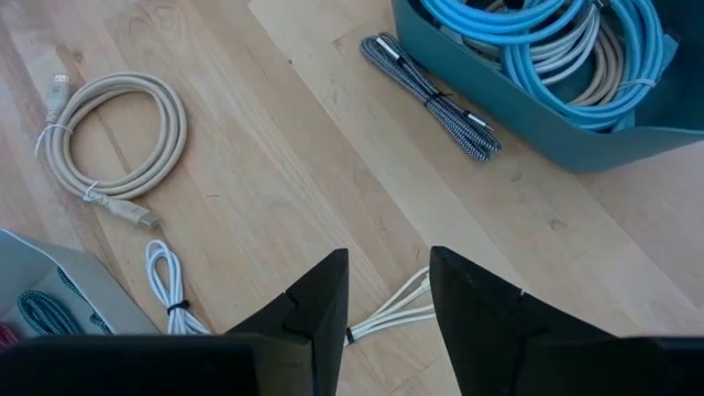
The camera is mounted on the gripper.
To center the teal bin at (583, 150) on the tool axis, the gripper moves 15.6 cm to the right and 0.0 cm up.
